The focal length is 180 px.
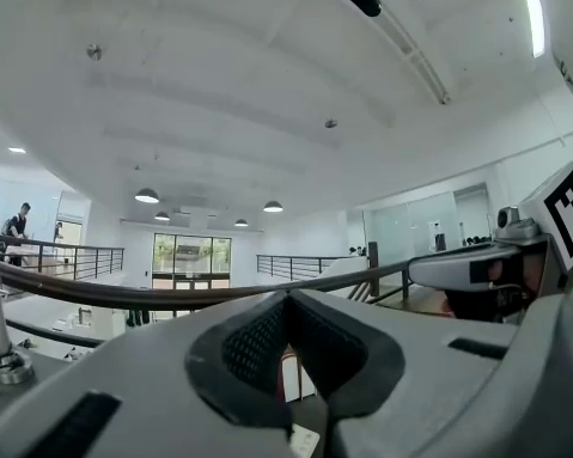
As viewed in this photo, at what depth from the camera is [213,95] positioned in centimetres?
245.3

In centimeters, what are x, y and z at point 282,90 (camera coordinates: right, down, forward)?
(-5.3, -227.0, 245.4)

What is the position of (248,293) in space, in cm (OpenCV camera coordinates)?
(-16.9, 29.2, 79.4)

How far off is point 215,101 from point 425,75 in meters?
3.524

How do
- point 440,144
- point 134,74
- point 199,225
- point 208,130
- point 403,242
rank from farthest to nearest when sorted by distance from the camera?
1. point 199,225
2. point 403,242
3. point 208,130
4. point 440,144
5. point 134,74

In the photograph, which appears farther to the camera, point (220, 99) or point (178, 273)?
point (178, 273)

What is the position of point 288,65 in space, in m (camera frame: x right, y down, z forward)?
(0.044, -2.326, 1.965)

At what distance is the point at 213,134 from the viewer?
343.8 centimetres

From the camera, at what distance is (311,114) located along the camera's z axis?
3.039 metres

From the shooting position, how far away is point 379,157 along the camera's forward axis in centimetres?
364.1

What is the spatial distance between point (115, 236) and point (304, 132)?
7481 millimetres

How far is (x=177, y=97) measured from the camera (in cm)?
235.4

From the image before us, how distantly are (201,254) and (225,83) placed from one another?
6.734 meters

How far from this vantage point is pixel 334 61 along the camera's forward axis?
74.48 inches

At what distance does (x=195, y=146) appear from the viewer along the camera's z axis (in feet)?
12.254

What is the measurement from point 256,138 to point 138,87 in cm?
256.2

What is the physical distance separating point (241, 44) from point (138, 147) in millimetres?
3442

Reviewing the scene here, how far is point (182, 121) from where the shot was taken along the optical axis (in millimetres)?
2915

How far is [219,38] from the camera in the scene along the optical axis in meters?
1.473

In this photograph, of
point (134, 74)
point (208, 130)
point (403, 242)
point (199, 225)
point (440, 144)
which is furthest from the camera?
point (199, 225)

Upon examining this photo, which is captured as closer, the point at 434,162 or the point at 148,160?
the point at 434,162

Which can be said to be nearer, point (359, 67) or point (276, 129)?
point (359, 67)

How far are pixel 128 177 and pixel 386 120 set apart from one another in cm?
712.0
